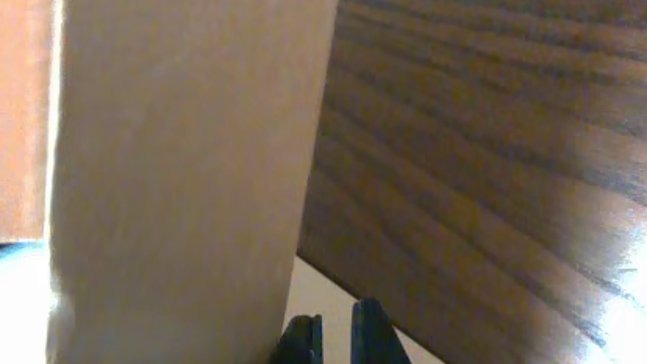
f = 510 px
I need to know if the surface at 428,105 is closer than 100 millimetres to the camera. Answer yes or no.
=> No.
For this image, determine the depth of the surface at 558,242. Roughly is fine.
=> 135 millimetres.
What's farther from the viewpoint: the surface at 563,100 or the surface at 407,167?
=> The surface at 407,167.
Tell me the depth offset from the surface at 428,16 to the surface at 346,11. Roughly is fine.
=> 29 millimetres.
Report the depth value at the surface at 589,94. Roughly is fine.
=> 120 millimetres.
